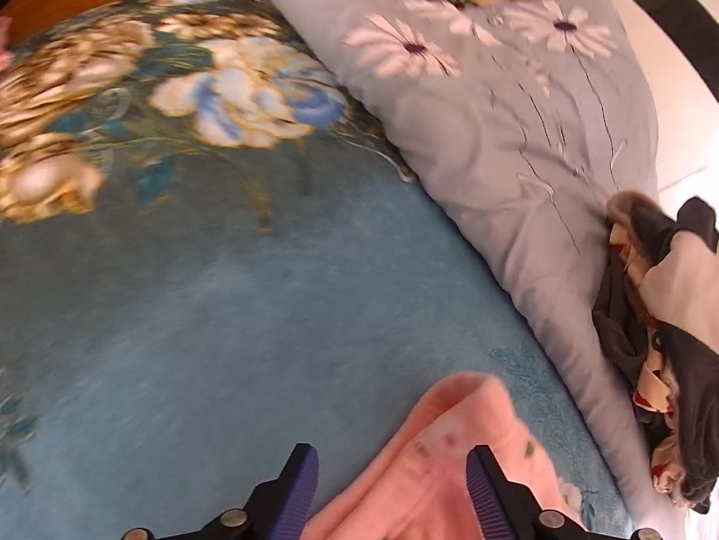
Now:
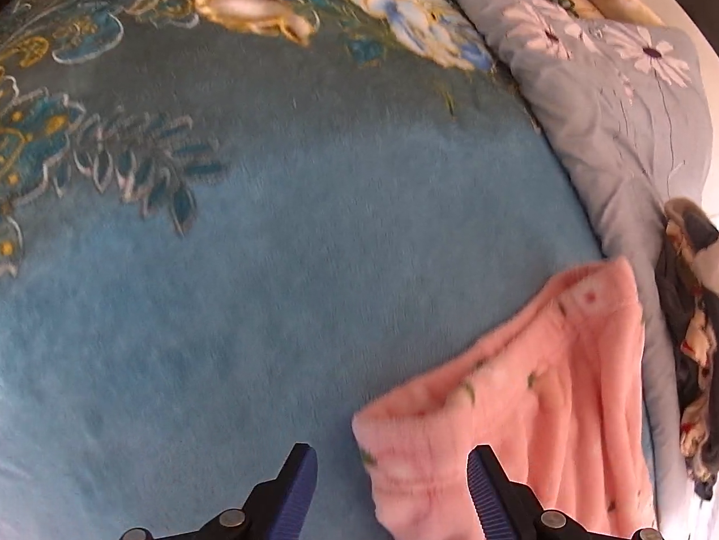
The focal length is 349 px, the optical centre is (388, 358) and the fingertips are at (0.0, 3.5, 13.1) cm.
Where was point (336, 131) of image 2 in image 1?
[113, 331]
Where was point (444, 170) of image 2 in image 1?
[248, 319]
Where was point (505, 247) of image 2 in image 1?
[346, 385]
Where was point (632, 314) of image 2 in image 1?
[507, 452]
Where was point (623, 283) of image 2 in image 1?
[487, 422]
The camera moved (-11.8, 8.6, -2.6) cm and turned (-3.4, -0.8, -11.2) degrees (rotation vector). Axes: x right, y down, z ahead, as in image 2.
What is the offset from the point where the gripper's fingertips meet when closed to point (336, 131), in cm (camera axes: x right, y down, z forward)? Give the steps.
Same point in image 1: (113, 331)
Lens distortion: too large to triangulate
Depth by eye ≈ 18.2 cm
Right of the camera ≈ -3.3 cm
Down from the camera ≈ -14.1 cm
Offset = (right, down, depth) - fingertips = (-3.3, -14.1, 18.2) - (0.0, 3.5, 13.1) = (-3.3, -17.6, 5.1) cm
Is that point where the fingertips would close? no
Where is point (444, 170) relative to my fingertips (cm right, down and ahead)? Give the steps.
Same point in image 1: (248, 319)
Lens distortion: too large to triangulate
Depth by eye ≈ 22.7 cm
Right of the camera ≈ 4.1 cm
Down from the camera ≈ -13.7 cm
Offset = (right, down, depth) - fingertips = (4.1, -13.7, 22.7) - (0.0, 3.5, 13.1) = (4.1, -17.2, 9.6) cm
Is that point where the fingertips would close? no
